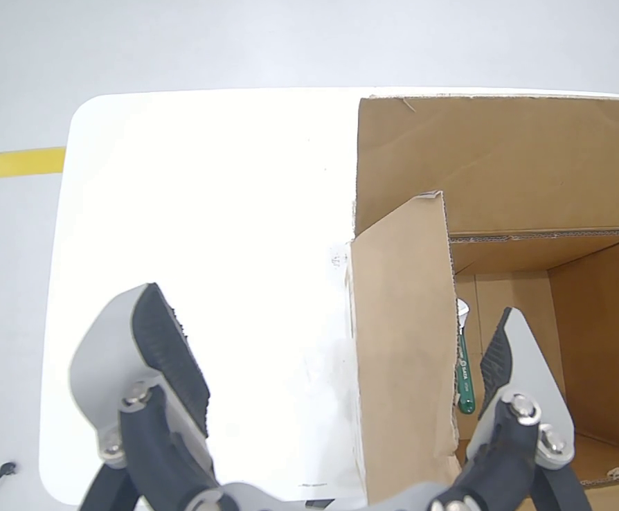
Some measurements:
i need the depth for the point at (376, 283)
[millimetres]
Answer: 274mm
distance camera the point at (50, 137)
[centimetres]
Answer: 55.4cm
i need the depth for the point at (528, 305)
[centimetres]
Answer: 43.5cm
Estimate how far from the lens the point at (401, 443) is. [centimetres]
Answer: 22.3cm
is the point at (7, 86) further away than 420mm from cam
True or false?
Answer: true
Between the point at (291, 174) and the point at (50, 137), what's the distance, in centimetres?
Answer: 39.1cm
